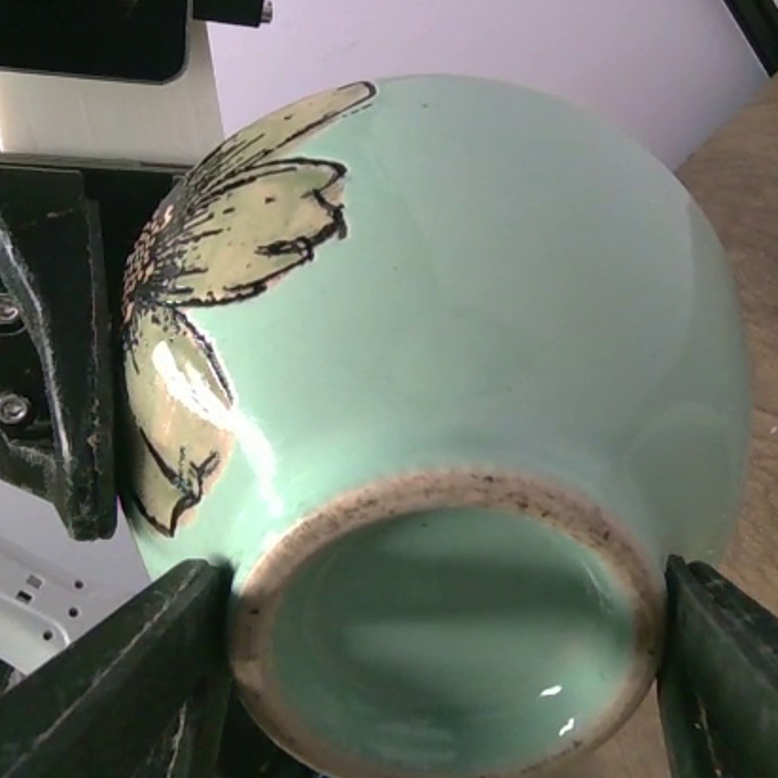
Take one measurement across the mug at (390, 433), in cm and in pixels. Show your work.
Physical size: about 9.3 cm
Edges: (128, 437), (749, 428)
Size in pixels = sqrt((749 - 128)^2 + (437 - 428)^2) = 621 px
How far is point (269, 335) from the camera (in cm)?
9.4
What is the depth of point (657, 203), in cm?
11.5
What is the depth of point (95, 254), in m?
0.128
